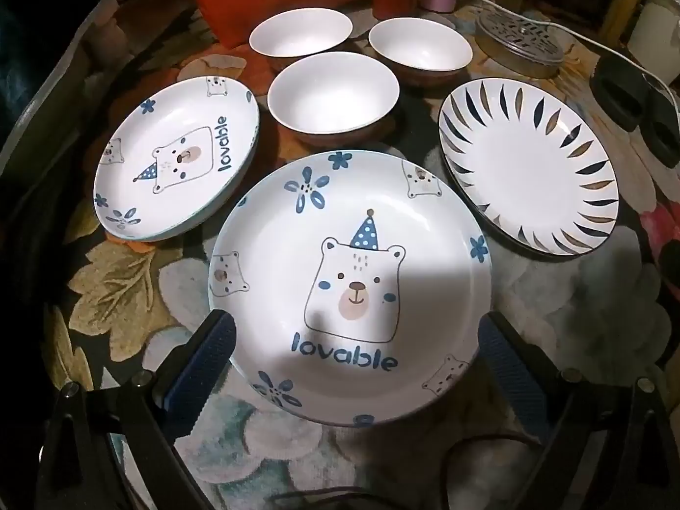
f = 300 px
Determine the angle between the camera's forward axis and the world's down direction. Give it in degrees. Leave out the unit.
19

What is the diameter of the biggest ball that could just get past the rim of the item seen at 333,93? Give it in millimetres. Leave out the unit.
97

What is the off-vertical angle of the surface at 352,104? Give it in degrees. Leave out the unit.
66

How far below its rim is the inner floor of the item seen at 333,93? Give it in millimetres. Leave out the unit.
32

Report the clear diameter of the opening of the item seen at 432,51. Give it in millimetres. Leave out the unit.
101

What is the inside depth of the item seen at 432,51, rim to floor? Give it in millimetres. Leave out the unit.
34

